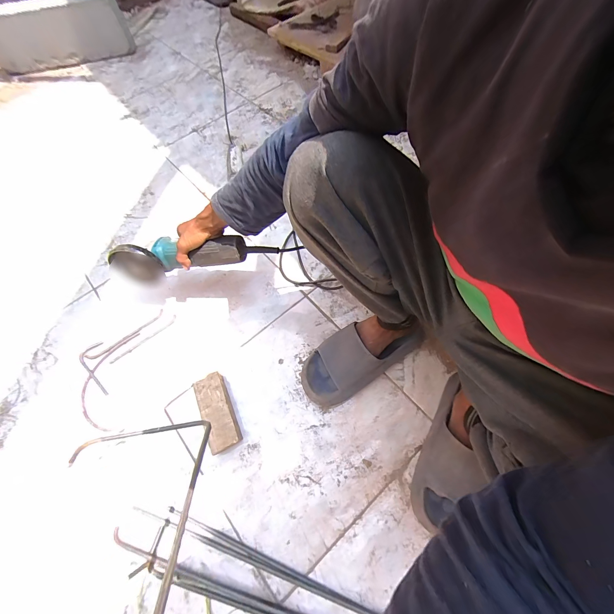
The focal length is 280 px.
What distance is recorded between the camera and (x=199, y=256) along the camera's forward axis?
0.575m

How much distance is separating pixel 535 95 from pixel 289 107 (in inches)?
44.07

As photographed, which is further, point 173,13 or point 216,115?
point 173,13

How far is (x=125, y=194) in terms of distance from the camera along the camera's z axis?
120.9 centimetres

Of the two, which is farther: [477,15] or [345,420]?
[345,420]

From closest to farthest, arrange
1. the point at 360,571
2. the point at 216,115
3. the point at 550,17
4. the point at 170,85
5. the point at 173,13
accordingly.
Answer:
the point at 550,17 < the point at 360,571 < the point at 216,115 < the point at 170,85 < the point at 173,13

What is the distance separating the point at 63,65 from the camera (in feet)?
4.556

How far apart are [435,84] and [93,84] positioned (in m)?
1.749

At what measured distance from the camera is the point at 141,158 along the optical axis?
3.611ft

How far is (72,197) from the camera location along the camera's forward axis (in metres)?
1.209

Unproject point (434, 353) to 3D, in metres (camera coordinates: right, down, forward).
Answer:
(0.280, 0.101, 0.621)

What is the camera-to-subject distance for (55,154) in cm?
116.9

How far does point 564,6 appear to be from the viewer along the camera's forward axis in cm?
13.2

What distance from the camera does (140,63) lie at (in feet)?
4.261

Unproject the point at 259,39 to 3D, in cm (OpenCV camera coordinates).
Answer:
(-22.4, -125.7, 132.9)

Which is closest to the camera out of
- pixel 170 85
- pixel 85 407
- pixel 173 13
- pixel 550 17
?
pixel 550 17

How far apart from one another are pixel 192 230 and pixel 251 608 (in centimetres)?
64.2

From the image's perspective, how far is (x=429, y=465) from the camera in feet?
1.566

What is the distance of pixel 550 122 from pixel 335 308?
21.42 inches

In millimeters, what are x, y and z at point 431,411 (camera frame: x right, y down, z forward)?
(250, 210, 568)

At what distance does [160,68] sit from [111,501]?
1.653m

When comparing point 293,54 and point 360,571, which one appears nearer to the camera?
point 360,571

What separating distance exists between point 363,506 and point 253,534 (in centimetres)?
20.0
